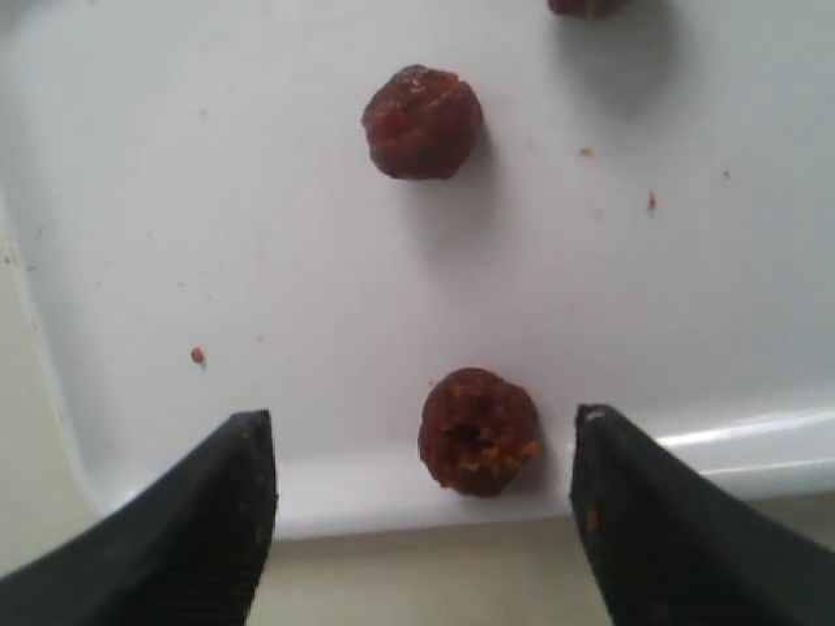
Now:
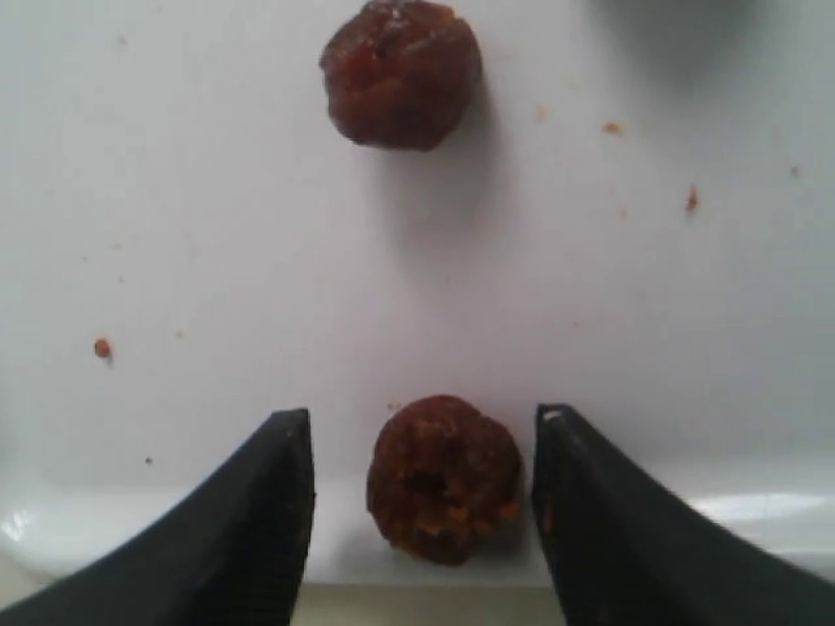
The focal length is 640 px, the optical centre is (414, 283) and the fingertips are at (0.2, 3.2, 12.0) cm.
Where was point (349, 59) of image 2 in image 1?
[383, 117]
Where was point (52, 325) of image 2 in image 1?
[156, 338]
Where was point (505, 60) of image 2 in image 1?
[499, 106]
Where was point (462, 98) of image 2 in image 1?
[469, 138]
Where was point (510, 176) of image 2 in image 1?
[510, 195]
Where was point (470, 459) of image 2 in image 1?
[497, 410]
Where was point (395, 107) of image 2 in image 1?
[420, 149]
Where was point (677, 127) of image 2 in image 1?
[634, 147]
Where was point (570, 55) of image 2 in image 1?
[549, 99]
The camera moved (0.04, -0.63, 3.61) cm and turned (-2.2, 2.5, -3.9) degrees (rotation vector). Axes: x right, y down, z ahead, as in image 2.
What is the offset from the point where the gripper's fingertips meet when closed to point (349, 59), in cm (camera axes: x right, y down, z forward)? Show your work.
Same point in image 1: (383, 117)
Lens distortion: small
Without the rotation = (383, 117) rotated by (2.2, -2.5, 3.9) degrees = (367, 87)
Parallax in y = 87 − 59 = 28 px
Pixels from centre = 87 − 283 = -196 px
Depth = (focal length × move down − pixels from centre × move ahead) / parallax = (640 × (-0.63) − (-196) × 3.61) / 28 = (-403.2 − (-707.56)) / 28 = 304.36 / 28 = 10.9 cm
Right of the camera = (x − centre x) × depth / focal length = (349 − 414) × 10.9 / 640 = -1.1 cm
Down from the camera = (y − centre y) × depth / focal length = (59 − 283) × 10.9 / 640 = -3.8 cm
From the fingertips = (right, down, depth) − fingertips = (-1.1, -3.8, 10.9) − (0.2, 3.2, 12.0) = (-1.3, -7.0, -1.1) cm
Would the fingertips close on that exact spot? no
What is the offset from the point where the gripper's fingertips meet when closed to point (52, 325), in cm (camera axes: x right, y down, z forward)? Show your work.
Same point in image 1: (156, 338)
Lens distortion: small
Without the rotation = (156, 338) rotated by (2.2, -2.5, 3.9) degrees = (121, 295)
Parallax in x = 121 − 52 = 69 px
Pixels from centre = 121 − 414 = -293 px
Depth = (focal length × move right − pixels from centre × move ahead) / parallax = (640 × 0.04 − (-293) × 3.61) / 69 = (25.6 − (-1057.73)) / 69 = 1083.33 / 69 = 15.7 cm
Right of the camera = (x − centre x) × depth / focal length = (52 − 414) × 15.7 / 640 = -8.9 cm
Down from the camera = (y − centre y) × depth / focal length = (325 − 283) × 15.7 / 640 = 1.0 cm
From the fingertips = (right, down, depth) − fingertips = (-8.9, 1.0, 15.7) − (0.2, 3.2, 12.0) = (-9.1, -2.2, 3.7) cm
Would the fingertips close on that exact spot? no
